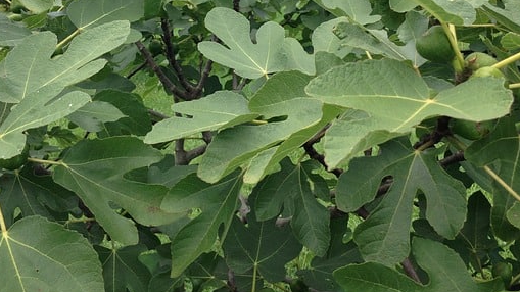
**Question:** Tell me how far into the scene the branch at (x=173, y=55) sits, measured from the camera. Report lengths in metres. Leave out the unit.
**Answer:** 1.710

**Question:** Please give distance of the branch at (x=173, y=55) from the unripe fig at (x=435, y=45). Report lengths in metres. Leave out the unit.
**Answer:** 0.696

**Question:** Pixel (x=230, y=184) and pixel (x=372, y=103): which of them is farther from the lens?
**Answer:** pixel (x=230, y=184)

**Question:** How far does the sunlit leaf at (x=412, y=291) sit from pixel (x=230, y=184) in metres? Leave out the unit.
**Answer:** 0.281

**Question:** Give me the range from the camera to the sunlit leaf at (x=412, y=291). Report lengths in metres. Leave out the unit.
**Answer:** 1.086

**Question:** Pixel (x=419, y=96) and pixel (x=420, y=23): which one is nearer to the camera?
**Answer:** pixel (x=419, y=96)

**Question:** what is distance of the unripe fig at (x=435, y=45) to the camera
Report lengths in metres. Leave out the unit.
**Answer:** 1.098

